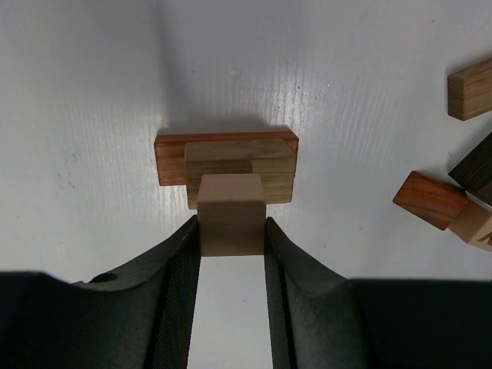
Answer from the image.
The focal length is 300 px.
Which is the more faraway one, the small tan cube at <231, 201> or the tan wood block at <472, 224>? Return JSON.
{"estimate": "tan wood block"}
How much jaw opening does the small tan cube at <231, 201> require, in centimeters? Return JSON.
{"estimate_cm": 2.9}
